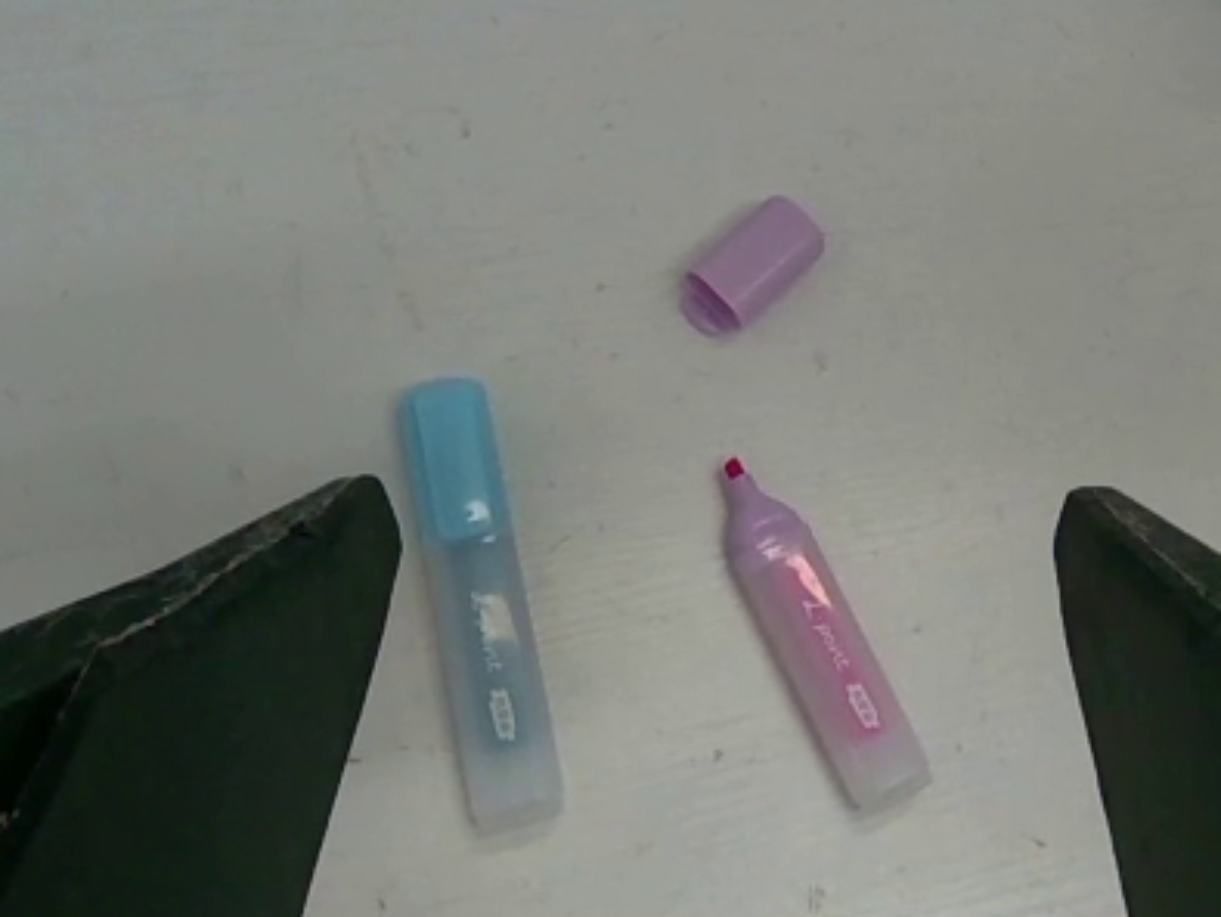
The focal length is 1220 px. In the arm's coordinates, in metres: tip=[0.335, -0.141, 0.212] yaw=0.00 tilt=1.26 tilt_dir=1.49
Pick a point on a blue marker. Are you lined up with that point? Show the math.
Blue marker: at (500, 717)
Going straight down, the gripper lands at: (574, 688)
Offset right in the image ≈ -0.019 m
Offset up in the image ≈ -0.008 m
Image right, in the arm's axes = (cos(yaw), sin(yaw)) = (cos(0.00), sin(0.00)) = (1.000, 0.000)
Image up, in the arm's axes = (-sin(yaw), cos(yaw)) = (0.000, 1.000)
Move = offset right × image right + offset up × image up = -0.019 × (1.000, 0.000) + (-0.008) × (0.000, 1.000) = (-0.019, -0.008) m
Target = tip + move = (0.335, -0.141) + (-0.019, -0.008) = (0.316, -0.149) m
Length of the move = √((-0.019)² + (-0.008)²) = 0.021 m
Lined up (within 0.02 m)? 0.021 ≥ 0.02, so no
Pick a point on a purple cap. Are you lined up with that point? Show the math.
Purple cap: at (770, 246)
Going straight down, the gripper lands at: (574, 688)
Offset right in the image ≈ 0.048 m
Offset up in the image ≈ 0.126 m
Image right, in the arm's axes = (cos(yaw), sin(yaw)) = (cos(0.00), sin(0.00)) = (1.000, 0.000)
Image up, in the arm's axes = (-sin(yaw), cos(yaw)) = (0.000, 1.000)
Move = offset right × image right + offset up × image up = 0.048 × (1.000, 0.000) + 0.126 × (0.000, 1.000) = (0.048, 0.126) m
Target = tip + move = (0.335, -0.141) + (0.048, 0.126) = (0.383, -0.015) m
Length of the move = √(0.048² + 0.126²) = 0.135 m
Lined up (within 0.02 m)? 0.135 ≥ 0.02, so no
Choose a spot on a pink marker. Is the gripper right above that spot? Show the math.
Pink marker: at (791, 587)
Going straight down, the gripper lands at: (574, 688)
Offset right in the image ≈ 0.057 m
Offset up in the image ≈ 0.028 m
Image right, in the arm's axes = (cos(yaw), sin(yaw)) = (cos(0.00), sin(0.00)) = (1.000, 0.000)
Image up, in the arm's axes = (-sin(yaw), cos(yaw)) = (0.000, 1.000)
Move = offset right × image right + offset up × image up = 0.057 × (1.000, 0.000) + 0.028 × (0.000, 1.000) = (0.057, 0.028) m
Target = tip + move = (0.335, -0.141) + (0.057, 0.028) = (0.392, -0.113) m
Length of the move = √(0.057² + 0.028²) = 0.064 m
Lined up (within 0.02 m)? 0.064 ≥ 0.02, so no
